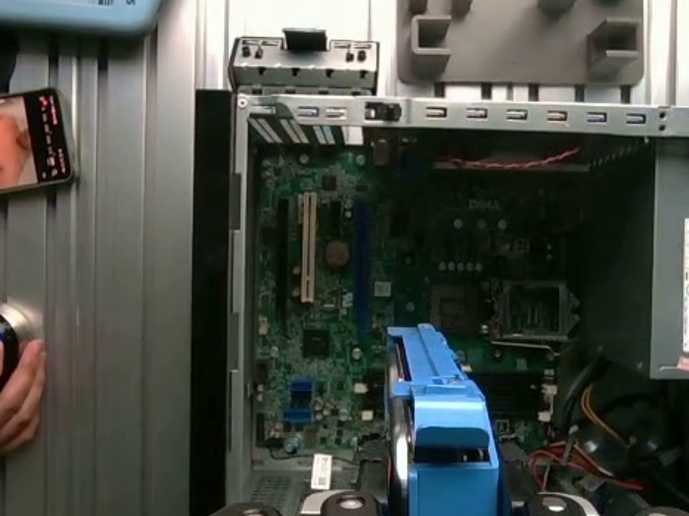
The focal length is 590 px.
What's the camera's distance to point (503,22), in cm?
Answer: 47 cm
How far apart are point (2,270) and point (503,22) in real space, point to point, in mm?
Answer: 461 mm
